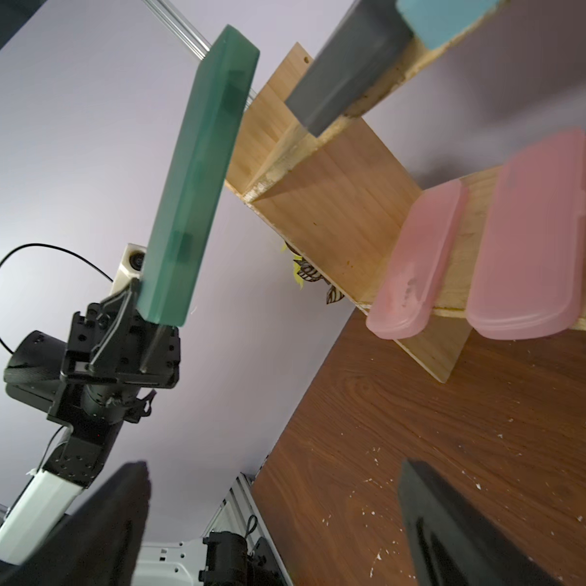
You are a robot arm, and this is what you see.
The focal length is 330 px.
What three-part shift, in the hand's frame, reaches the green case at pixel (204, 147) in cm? 3.9cm to the left, 7.3cm up, 16.8cm forward
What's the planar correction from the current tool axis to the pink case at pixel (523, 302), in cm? 19.5cm to the right, 2.6cm down
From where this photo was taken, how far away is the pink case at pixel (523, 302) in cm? approx. 24.6cm
